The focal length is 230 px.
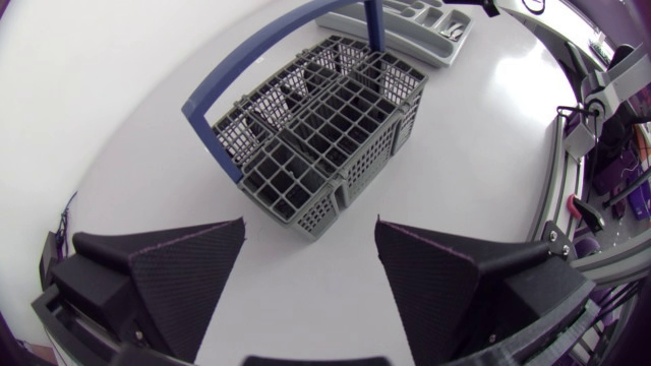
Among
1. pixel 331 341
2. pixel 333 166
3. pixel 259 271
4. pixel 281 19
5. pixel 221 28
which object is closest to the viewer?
pixel 281 19

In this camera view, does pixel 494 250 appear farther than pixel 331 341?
No

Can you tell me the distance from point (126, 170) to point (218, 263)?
1.743 feet

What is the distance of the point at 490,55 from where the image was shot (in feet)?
1.25

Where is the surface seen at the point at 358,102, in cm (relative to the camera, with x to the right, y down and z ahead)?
(4.4, -6.6, 22.8)

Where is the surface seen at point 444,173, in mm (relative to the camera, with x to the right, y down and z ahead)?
(181, 11, 291)

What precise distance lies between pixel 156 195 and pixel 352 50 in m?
0.42

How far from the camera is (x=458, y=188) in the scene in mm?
277

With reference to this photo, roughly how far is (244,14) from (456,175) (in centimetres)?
74.9

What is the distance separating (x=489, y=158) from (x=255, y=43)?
35.2cm

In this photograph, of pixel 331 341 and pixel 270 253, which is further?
pixel 270 253

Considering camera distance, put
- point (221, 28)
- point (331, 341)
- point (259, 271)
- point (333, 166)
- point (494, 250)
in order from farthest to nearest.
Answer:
point (221, 28)
point (259, 271)
point (331, 341)
point (333, 166)
point (494, 250)

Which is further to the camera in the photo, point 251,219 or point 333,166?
point 251,219

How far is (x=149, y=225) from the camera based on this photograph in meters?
0.34

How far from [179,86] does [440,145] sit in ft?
1.98

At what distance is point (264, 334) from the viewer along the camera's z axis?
234 millimetres

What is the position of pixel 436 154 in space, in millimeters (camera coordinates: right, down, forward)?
(177, -17, 306)

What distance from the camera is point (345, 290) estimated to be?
0.25m

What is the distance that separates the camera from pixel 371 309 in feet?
0.76

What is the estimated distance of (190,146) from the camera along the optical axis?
1.295 ft

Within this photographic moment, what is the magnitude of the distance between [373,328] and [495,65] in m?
0.56

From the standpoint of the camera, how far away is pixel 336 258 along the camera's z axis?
0.881 ft

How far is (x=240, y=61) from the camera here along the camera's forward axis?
0.431 feet
